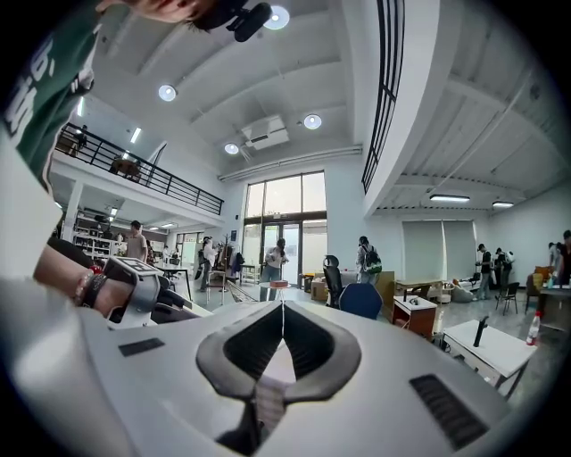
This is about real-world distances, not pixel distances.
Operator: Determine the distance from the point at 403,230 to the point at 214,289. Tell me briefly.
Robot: Somewhere around 5.76 metres.
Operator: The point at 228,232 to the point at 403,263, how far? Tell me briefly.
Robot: I'd say 6.14 metres.
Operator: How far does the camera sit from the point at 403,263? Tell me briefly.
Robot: 3.04 metres.
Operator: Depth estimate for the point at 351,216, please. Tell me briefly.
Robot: 3.87 metres from the camera.
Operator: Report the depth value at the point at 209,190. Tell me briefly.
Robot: Depth: 5.04 metres.
